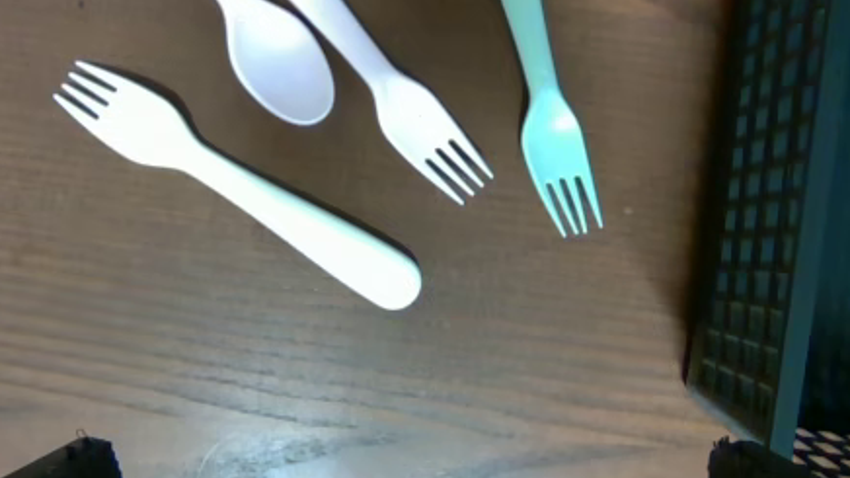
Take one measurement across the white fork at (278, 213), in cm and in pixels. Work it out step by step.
True size ≈ 15.8 cm
Opposite edges: (69, 79), (412, 300)
Size in pixels = √((412 − 69)² + (300 − 79)²) = 408 px
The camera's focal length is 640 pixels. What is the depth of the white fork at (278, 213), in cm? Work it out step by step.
Distance from the camera = focal length × true size / size in pixels = 640 × 15.8 / 408 = 24.8 cm
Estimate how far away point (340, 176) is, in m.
0.254
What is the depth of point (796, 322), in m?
0.183
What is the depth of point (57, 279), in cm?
24.4
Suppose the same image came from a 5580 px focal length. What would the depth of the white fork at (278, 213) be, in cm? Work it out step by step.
Distance from the camera = focal length × true size / size in pixels = 5580 × 15.8 / 408 = 216.1 cm
